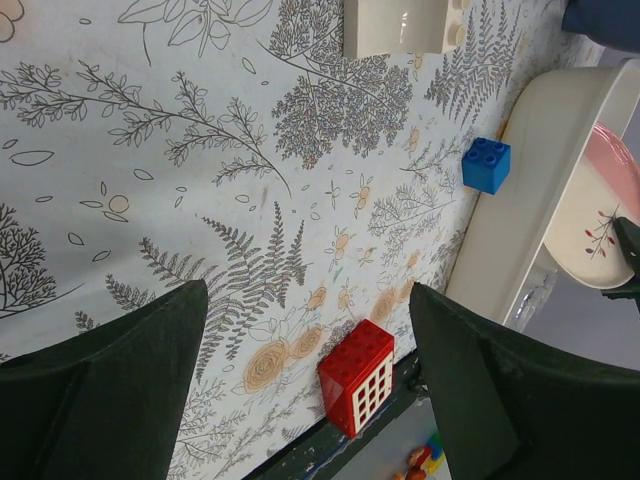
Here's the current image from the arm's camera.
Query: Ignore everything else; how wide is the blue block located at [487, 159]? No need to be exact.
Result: 5 cm.
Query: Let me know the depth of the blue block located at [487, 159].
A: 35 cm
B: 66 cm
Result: A
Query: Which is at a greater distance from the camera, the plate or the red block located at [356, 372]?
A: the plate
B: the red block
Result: A
